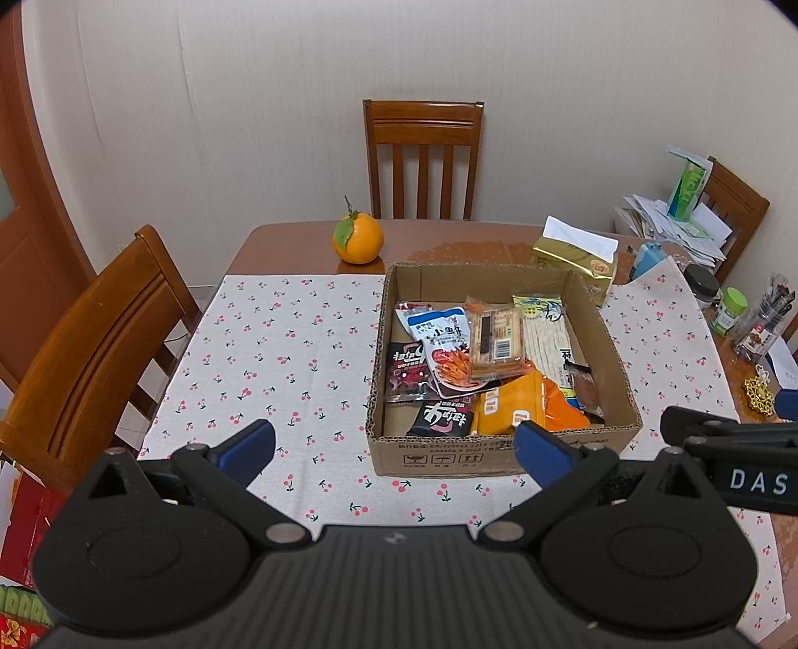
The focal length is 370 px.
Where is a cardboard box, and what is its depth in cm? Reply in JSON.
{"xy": [400, 456], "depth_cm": 30.8}
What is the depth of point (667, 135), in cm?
101.0
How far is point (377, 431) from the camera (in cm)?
33.2
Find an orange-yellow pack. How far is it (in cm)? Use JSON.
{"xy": [499, 409], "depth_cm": 33.1}
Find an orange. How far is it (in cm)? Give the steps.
Position in the image: (358, 239)
Opposite edges: (350, 263), (366, 213)
Size in pixels = sqrt((366 - 350)^2 + (263 - 213)^2) = 52 px
Physical size: about 8.2 cm
Distance from the camera = focal length * physical size / size in pixels = 370 * 8.2 / 52 = 58.3 cm
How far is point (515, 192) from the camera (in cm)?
128.7
